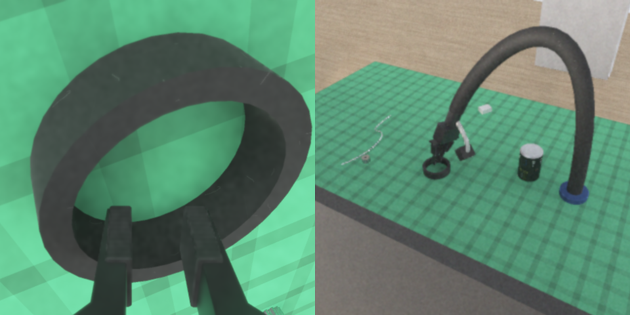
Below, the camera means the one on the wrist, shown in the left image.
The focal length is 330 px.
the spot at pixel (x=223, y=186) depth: 5.9 inches.
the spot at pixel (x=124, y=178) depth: 5.1 inches.
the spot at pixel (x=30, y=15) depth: 3.1 inches.
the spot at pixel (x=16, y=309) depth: 6.3 inches.
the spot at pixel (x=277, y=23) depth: 4.4 inches.
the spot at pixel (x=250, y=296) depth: 10.7 inches.
